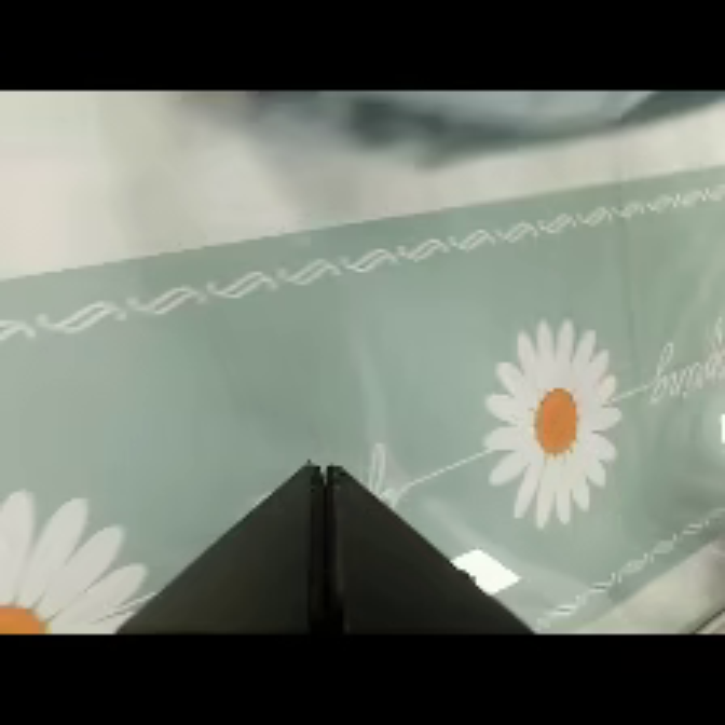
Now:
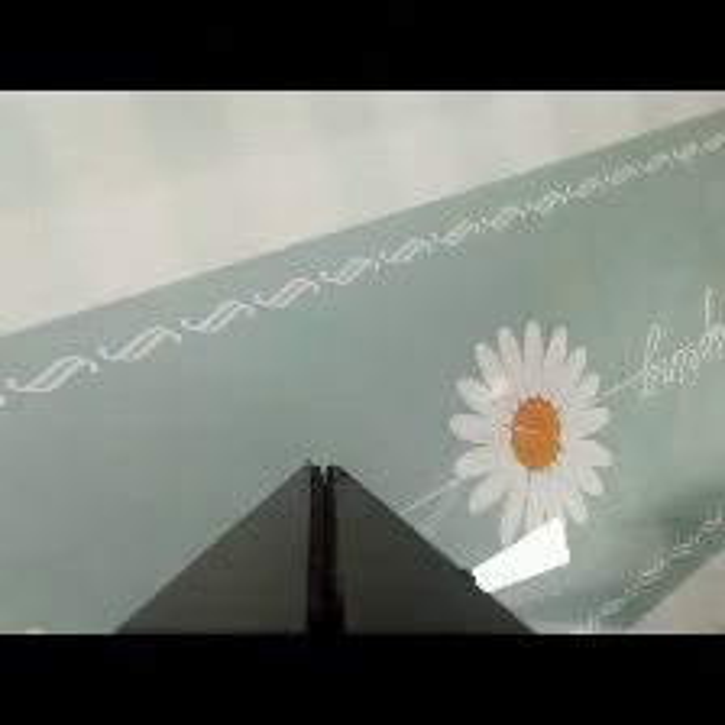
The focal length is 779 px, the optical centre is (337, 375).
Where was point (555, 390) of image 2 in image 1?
[578, 385]
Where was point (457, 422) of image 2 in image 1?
[491, 401]
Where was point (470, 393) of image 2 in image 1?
[506, 375]
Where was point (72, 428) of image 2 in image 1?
[175, 352]
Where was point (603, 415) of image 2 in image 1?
[615, 415]
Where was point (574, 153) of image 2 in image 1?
[621, 174]
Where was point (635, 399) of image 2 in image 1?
[644, 405]
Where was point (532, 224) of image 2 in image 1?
[577, 233]
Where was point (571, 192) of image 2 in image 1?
[614, 209]
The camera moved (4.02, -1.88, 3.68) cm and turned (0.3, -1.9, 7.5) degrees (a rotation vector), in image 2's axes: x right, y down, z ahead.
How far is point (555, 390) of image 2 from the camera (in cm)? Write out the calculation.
Same point in image 1: (578, 385)
Lens distortion: small
Without the rotation = (578, 385) rotated by (-0.3, 1.9, -7.5) degrees = (606, 356)
Disparity in x = 606 - 555 = 51 px
Pixels from centre = 606 - 337 = 269 px
Depth = (focal length * move right - pixels from centre * move ahead) / disparity = (779 * 4.02 - 269 * 3.68) / 51 = (3131.58 - 989.92) / 51 = 2141.66 / 51 = 42.0 cm
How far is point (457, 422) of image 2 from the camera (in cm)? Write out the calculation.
Same point in image 1: (491, 401)
Lens distortion: small
Without the rotation = (491, 401) rotated by (-0.3, 1.9, -7.5) degrees = (520, 383)
Disparity in x = 520 - 457 = 63 px
Pixels from centre = 520 - 337 = 183 px
Depth = (focal length * move right - pixels from centre * move ahead) / disparity = (779 * 4.02 - 183 * 3.68) / 63 = (3131.58 - 673.44) / 63 = 2458.14 / 63 = 39.0 cm
